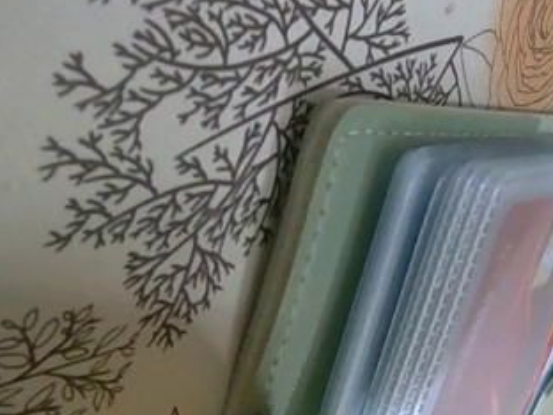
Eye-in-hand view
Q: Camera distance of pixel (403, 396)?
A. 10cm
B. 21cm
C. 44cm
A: A
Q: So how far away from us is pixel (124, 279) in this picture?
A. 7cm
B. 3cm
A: A
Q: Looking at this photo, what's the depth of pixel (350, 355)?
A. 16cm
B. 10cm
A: B
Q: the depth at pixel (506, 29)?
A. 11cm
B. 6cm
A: A
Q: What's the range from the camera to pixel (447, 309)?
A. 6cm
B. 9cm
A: B
